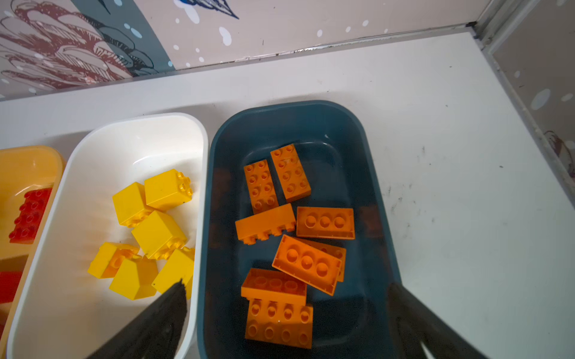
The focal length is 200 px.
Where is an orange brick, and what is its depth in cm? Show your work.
Pixel: (300, 259)
Endpoints: (278, 249), (336, 278)
Size in pixels = √((336 − 278)² + (278 − 249)²) = 65 px
Physical size ≈ 6.3 cm
Distance = focal length × physical size / size in pixels = 200 × 6.3 / 65 = 19.4 cm
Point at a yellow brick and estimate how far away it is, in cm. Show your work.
Pixel: (168, 191)
Endpoints: (161, 174), (174, 206)
Size in pixels = √((174 − 161)² + (206 − 174)²) = 35 px
Physical size ≈ 4.1 cm
Distance = focal length × physical size / size in pixels = 200 × 4.1 / 35 = 23.4 cm
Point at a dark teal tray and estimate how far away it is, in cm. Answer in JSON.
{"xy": [324, 130], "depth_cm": 25.2}
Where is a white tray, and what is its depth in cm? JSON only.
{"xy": [70, 313], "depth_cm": 20.9}
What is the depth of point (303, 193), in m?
0.237
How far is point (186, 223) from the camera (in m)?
0.255
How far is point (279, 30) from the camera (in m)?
0.346
